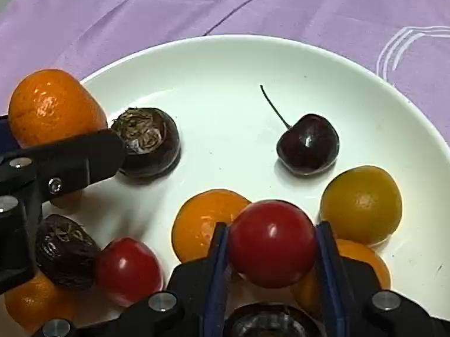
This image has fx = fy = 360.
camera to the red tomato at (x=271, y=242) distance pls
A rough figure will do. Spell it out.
Ten centimetres.
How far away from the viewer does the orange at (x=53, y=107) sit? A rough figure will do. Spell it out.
Eleven centimetres.
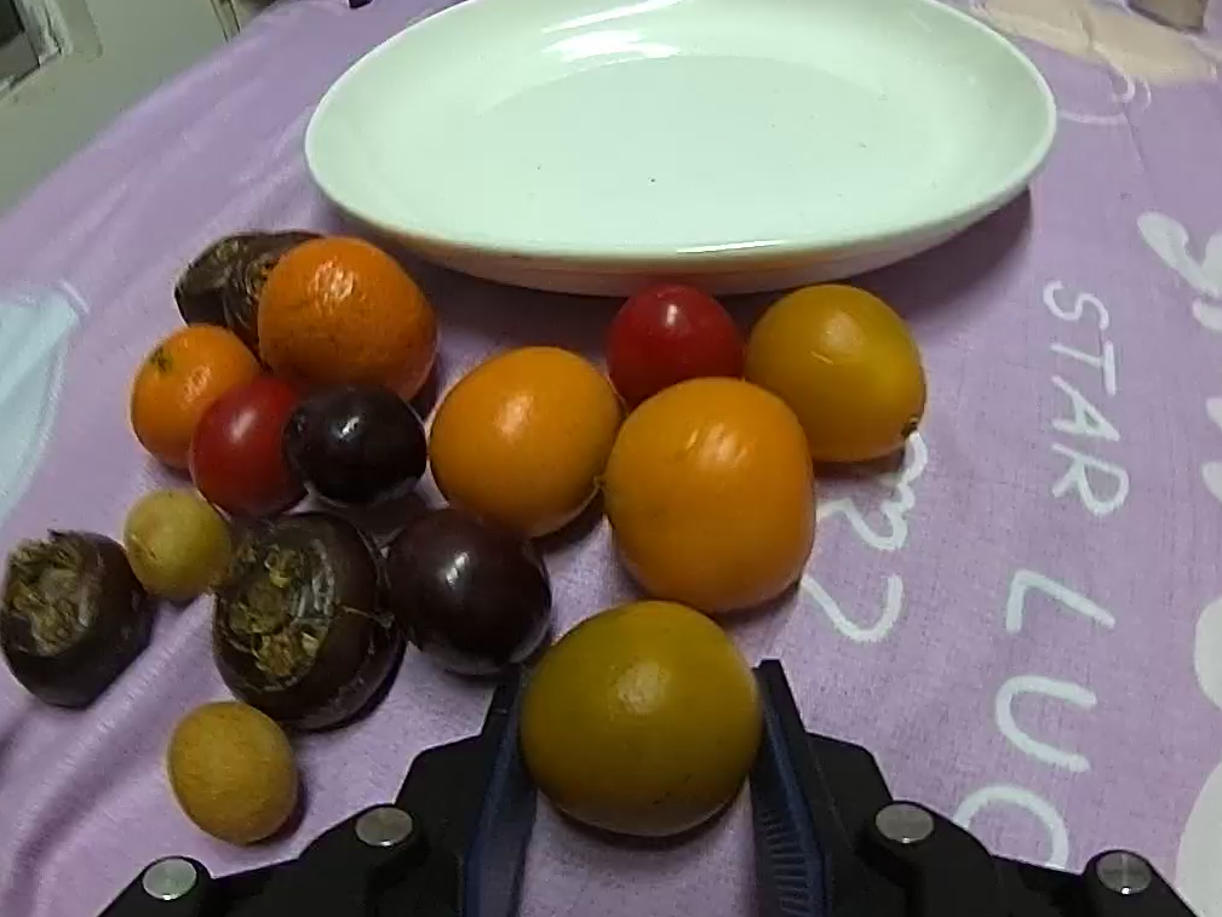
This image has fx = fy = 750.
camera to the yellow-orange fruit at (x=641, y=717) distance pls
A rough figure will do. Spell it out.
Ten centimetres.
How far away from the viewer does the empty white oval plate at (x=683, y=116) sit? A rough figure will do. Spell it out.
Twenty-four centimetres.
